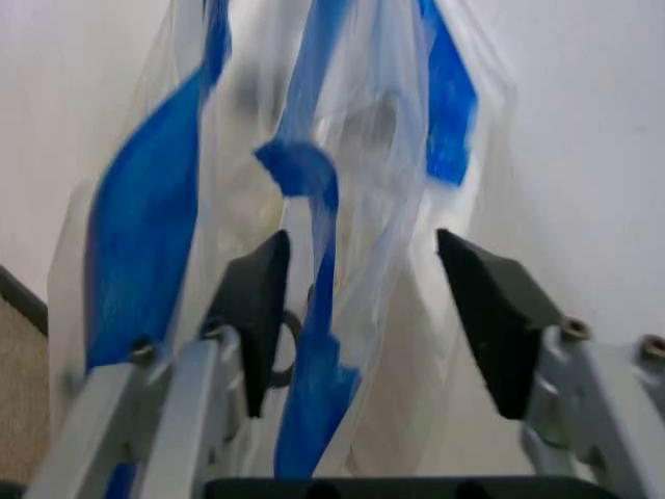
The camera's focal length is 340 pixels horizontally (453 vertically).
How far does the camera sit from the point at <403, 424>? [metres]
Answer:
roughly 0.33 m
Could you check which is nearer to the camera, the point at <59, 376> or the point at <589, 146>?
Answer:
the point at <589, 146>
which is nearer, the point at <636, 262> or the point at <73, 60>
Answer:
the point at <636, 262>
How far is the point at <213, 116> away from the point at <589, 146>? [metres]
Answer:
roughly 0.31 m
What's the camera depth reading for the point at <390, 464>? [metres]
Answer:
roughly 0.34 m
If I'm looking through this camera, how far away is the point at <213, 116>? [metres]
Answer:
roughly 0.33 m
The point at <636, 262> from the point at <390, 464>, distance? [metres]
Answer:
roughly 0.24 m
